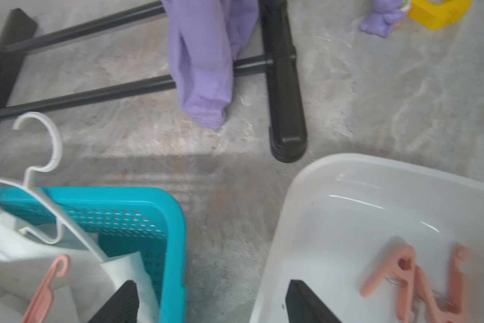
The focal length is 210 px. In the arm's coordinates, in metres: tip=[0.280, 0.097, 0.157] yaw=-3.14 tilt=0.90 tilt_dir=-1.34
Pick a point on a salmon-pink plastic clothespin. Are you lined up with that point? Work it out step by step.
Salmon-pink plastic clothespin: at (397, 266)
Spot straight below the gripper: (250, 276)
Gap right in the picture ~ 0.131 m
Gap up in the picture ~ 0.010 m
Picture right, in the arm's axes = (cos(yaw), sin(yaw)) = (cos(-3.14), sin(-3.14)) = (-1.000, -0.002)
Picture up, in the arm's axes = (-sin(yaw), cos(yaw)) = (0.002, -1.000)
Move = gap right * picture right + gap up * picture up = 0.131 * (-1.000, -0.002) + 0.010 * (0.002, -1.000) = (-0.131, -0.010) m
Goal = tip + move = (0.280, 0.097) + (-0.131, -0.010) = (0.149, 0.087) m
Distance to move = sqrt((-0.131)**2 + (-0.010)**2) = 0.131 m
Lined up (within 0.02 m)? 0.131 >= 0.02, so no
